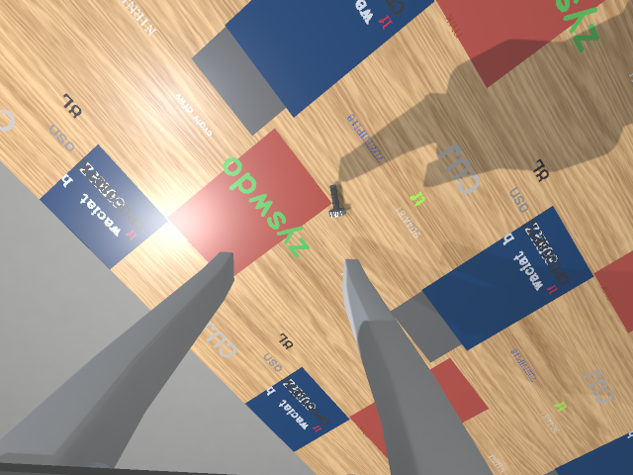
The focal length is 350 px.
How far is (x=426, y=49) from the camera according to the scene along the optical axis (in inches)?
8.57

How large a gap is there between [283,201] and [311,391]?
0.548 ft

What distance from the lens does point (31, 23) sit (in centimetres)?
21.7

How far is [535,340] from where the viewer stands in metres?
0.279

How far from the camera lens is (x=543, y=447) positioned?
12.28 inches

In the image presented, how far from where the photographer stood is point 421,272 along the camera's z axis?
0.263 meters

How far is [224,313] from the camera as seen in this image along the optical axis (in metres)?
0.276

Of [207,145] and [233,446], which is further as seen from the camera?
[233,446]

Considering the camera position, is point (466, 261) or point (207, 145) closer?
point (207, 145)

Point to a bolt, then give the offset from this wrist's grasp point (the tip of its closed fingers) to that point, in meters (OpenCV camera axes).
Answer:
(335,203), offset (0.026, -0.038, 0.087)

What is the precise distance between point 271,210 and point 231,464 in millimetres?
1631

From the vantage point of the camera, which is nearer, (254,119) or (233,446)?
(254,119)

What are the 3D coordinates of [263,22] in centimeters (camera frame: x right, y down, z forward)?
(-3.3, -13.4, 21.5)

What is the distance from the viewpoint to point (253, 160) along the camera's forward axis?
240mm

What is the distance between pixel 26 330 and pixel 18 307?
0.317 ft

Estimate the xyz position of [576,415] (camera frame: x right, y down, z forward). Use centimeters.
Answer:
(22.6, 15.5, 30.0)

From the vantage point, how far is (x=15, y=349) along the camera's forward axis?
1335 mm

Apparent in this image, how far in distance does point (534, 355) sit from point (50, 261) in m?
1.462
